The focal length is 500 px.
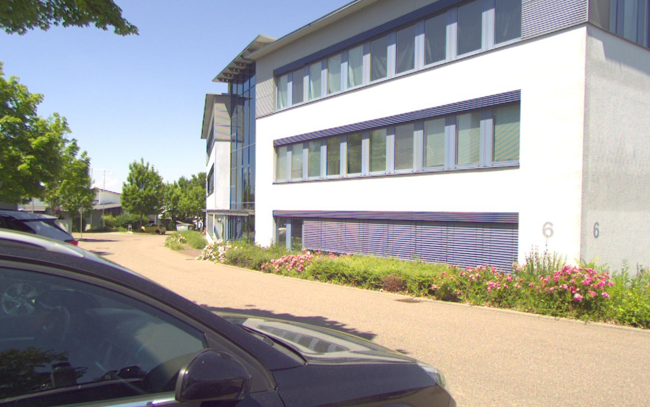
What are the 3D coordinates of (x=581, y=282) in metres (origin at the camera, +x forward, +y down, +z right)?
(9.28, 1.34, 4.46)

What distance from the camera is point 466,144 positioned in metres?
15.7

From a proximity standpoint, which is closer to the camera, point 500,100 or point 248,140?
point 500,100

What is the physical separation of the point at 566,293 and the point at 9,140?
24597mm

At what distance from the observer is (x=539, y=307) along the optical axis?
31.9 ft

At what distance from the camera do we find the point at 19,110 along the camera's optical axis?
2146cm

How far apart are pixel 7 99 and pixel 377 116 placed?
16.6 meters

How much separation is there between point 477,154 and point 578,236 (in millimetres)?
3719

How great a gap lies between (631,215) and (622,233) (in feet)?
2.15

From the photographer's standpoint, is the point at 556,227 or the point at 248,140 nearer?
the point at 556,227

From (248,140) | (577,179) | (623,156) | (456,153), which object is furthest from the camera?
(248,140)

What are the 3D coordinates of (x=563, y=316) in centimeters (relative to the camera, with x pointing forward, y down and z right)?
(921, 192, 415)

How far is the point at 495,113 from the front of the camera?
587 inches

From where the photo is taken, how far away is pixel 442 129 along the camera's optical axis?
669 inches

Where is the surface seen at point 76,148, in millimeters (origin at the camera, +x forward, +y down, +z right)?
(39289, -4338, -20549)

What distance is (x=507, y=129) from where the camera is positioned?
1472 cm

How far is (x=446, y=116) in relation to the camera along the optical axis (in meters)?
16.2

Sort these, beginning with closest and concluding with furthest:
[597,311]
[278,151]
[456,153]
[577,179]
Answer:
[597,311] < [577,179] < [456,153] < [278,151]

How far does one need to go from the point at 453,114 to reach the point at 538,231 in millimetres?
4365

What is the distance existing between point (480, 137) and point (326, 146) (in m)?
7.08

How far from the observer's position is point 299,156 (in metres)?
22.4

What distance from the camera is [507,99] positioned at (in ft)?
47.5

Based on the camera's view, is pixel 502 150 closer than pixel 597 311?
No
